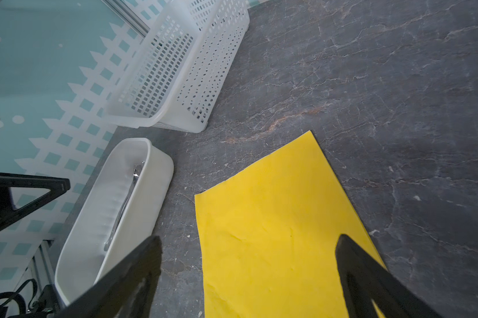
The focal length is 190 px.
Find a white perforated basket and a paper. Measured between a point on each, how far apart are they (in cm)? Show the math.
White perforated basket: at (167, 74), depth: about 50.4 cm
Paper: at (274, 216), depth: about 22.8 cm
Gap across the image: about 34.3 cm
Depth gap = 50.4 - 22.8 = 27.6 cm
Distance = sqrt(gap across the image^2 + depth gap^2) = sqrt(34.3^2 + 27.6^2) = 44.0 cm
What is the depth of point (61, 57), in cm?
58.3
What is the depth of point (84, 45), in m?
0.622
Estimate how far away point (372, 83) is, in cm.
23.3
